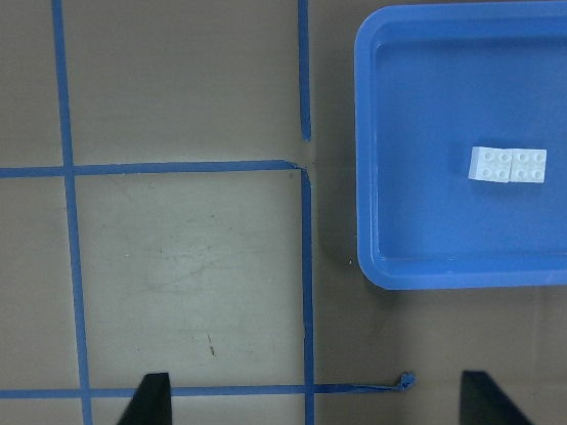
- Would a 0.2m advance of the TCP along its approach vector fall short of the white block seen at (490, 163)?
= yes
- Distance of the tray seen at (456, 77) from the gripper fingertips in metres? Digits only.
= 0.394
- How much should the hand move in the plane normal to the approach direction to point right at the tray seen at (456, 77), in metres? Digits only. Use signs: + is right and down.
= (0.162, -0.152)
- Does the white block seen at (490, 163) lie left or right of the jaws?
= right
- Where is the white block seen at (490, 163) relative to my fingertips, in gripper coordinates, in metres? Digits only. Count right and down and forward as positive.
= (0.191, -0.067, 0.307)
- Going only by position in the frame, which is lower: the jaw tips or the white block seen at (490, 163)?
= the jaw tips
